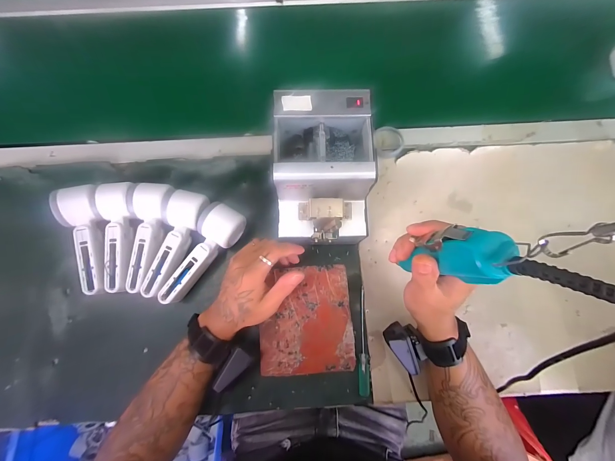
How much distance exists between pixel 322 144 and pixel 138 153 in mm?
331

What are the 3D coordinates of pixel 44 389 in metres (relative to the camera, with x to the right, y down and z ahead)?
(-0.377, 0.228, 0.383)

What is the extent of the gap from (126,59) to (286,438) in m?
1.467

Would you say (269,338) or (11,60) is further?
(11,60)

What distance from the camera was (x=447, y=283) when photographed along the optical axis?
0.891 ft

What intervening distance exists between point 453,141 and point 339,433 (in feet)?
1.801

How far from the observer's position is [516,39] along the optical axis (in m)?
1.023

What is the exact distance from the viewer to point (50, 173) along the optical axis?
0.446m

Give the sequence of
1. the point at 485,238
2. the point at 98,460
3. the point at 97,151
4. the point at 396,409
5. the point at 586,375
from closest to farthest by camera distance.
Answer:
the point at 485,238 < the point at 98,460 < the point at 586,375 < the point at 97,151 < the point at 396,409

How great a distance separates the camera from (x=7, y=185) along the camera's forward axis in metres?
0.445

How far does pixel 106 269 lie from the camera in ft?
1.257

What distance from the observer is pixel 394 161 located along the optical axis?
1.525 ft

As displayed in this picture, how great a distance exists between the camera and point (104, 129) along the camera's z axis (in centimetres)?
109.3

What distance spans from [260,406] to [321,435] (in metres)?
0.153

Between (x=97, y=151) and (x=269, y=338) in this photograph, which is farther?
(x=97, y=151)

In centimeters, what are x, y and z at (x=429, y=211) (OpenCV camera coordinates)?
(20.4, -3.3, 44.9)

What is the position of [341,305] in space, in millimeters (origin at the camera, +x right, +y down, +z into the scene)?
(48, 107, 380)

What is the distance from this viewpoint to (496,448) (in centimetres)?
31.9

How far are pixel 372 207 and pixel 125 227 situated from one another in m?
0.389

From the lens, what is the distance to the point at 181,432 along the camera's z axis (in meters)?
0.342

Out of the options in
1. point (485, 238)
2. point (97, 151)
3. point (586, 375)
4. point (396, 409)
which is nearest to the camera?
point (485, 238)

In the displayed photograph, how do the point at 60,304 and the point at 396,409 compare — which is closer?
the point at 60,304

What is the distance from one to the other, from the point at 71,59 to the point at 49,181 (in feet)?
2.743
